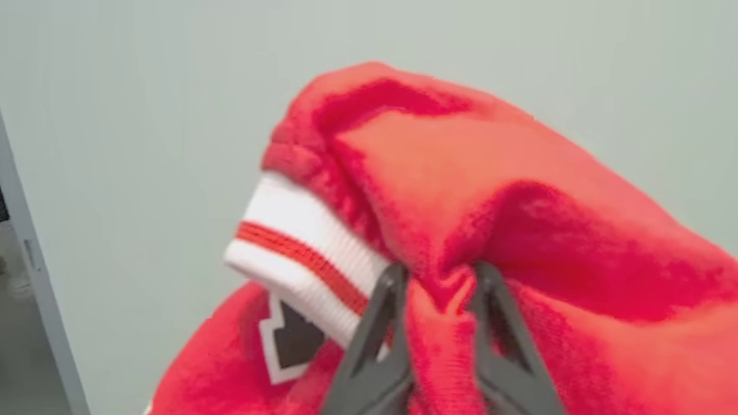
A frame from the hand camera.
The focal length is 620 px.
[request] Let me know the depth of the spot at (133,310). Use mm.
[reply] 630 mm.
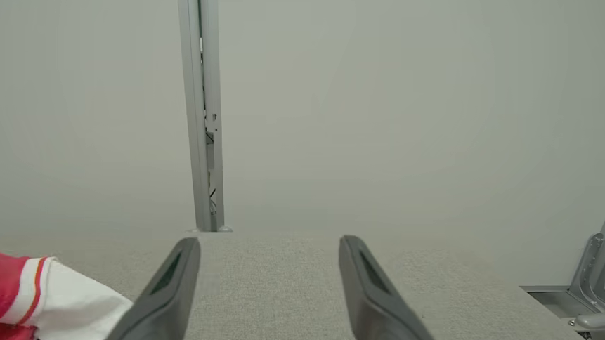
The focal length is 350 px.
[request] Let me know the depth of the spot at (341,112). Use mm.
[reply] 730 mm.
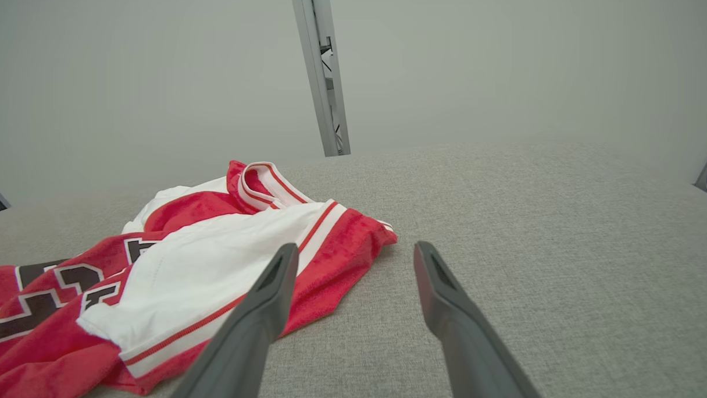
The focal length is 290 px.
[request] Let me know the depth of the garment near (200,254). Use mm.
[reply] 191 mm.
